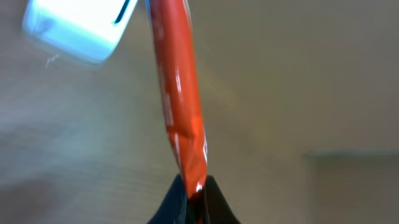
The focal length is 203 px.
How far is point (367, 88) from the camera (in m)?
0.39
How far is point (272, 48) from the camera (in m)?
0.37
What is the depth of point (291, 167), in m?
0.64
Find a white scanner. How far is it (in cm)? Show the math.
Pixel: (75, 28)
Opposite edges: (25, 32), (123, 32)
Apparent size = 123 − 25 = 98 px
Actual size ≈ 11.1 cm
Depth = focal length × actual size ÷ apparent size = 203 × 11.1 ÷ 98 = 23.0 cm
